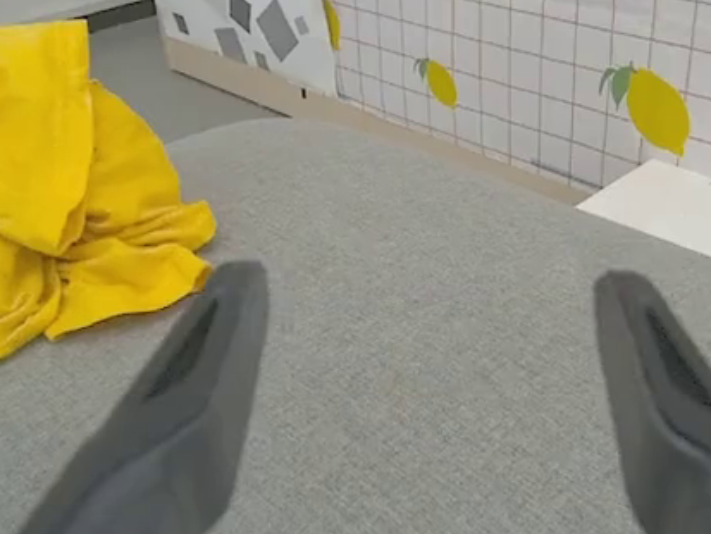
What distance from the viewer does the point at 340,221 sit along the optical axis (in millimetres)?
468

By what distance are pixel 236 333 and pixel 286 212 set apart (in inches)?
15.01

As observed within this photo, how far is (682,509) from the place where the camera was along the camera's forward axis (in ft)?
0.260

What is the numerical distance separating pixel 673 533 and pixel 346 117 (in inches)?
53.18

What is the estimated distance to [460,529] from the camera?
0.914ft

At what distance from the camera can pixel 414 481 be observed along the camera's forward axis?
0.979ft

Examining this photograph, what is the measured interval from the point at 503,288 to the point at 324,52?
3.394 feet

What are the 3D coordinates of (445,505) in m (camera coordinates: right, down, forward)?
(0.031, 0.079, 0.288)

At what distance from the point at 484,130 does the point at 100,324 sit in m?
0.866

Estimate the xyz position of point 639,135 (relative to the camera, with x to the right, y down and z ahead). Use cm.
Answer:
(34.1, -15.8, 98.8)

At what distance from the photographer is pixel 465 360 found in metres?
0.351

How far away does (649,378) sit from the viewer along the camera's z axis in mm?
88

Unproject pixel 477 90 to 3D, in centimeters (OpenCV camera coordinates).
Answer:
(17.1, -24.5, 115.0)

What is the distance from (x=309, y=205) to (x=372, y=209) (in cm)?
3.7

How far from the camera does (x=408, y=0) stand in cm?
117.7

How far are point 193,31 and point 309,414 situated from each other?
56.17 inches

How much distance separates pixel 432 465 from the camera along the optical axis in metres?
0.303

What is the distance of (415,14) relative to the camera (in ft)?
3.867
